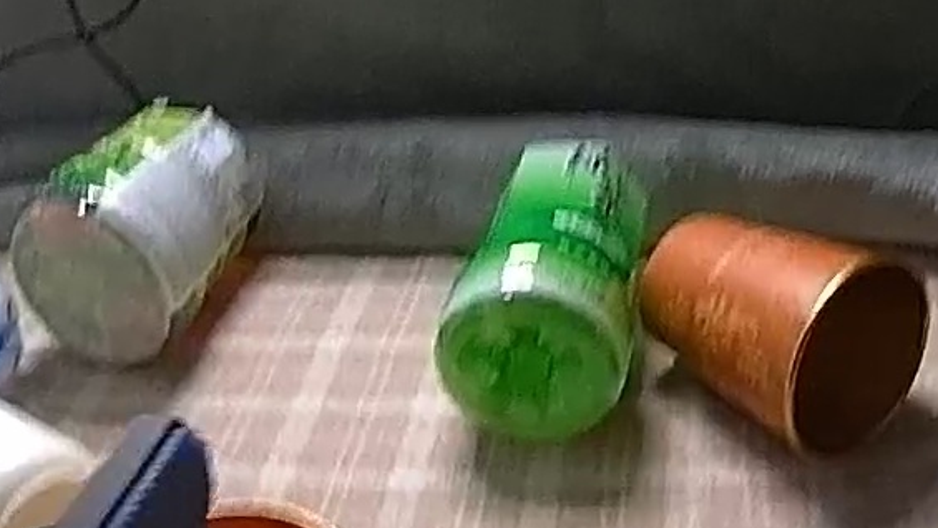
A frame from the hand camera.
Input: To drag the orange cup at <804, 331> toward the middle of the image, which side of it do you hold, right or left?
Output: left
Input: Would the claim 'the orange cup sits to the left of the green bottle at <537, 331> from the camera's view' be accurate?
Output: no
